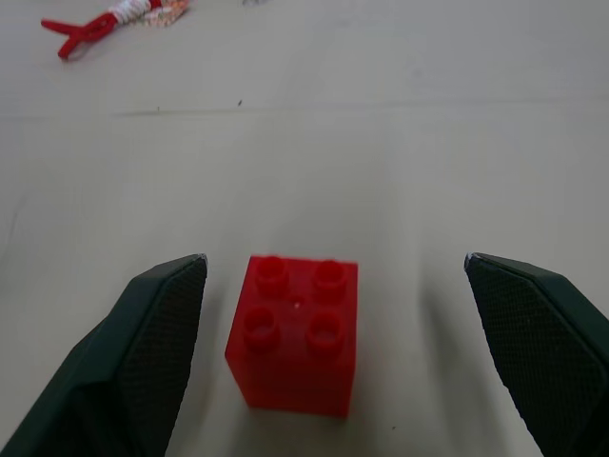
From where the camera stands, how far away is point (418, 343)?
0.387 feet

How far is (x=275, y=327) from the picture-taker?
0.088 m

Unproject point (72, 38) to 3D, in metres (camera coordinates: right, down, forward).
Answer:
(-0.180, -0.151, 0.297)

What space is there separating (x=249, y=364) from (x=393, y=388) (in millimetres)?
47

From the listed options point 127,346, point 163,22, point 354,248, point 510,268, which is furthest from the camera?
point 163,22

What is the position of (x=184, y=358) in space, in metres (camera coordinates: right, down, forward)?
(-0.025, 0.028, 0.080)

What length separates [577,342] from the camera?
61 millimetres

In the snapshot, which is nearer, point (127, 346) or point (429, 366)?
point (127, 346)

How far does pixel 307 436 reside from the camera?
10.2cm

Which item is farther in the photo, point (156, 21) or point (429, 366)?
point (156, 21)

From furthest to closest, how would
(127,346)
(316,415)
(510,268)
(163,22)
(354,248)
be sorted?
(163,22), (354,248), (316,415), (510,268), (127,346)

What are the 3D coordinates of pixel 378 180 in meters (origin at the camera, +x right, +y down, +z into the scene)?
(0.036, -0.022, 0.172)

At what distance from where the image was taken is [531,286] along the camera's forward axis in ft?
0.238

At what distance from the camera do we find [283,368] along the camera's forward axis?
3.43 inches

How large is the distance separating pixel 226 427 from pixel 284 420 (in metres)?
0.016

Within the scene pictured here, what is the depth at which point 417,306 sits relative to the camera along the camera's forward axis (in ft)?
0.416

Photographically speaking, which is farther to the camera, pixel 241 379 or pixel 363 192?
pixel 363 192

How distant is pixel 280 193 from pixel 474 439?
115mm

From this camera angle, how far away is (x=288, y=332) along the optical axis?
9.0 cm

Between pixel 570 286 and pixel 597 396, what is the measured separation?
2.1cm

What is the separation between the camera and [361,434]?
0.102m

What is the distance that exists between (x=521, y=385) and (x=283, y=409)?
0.202 feet
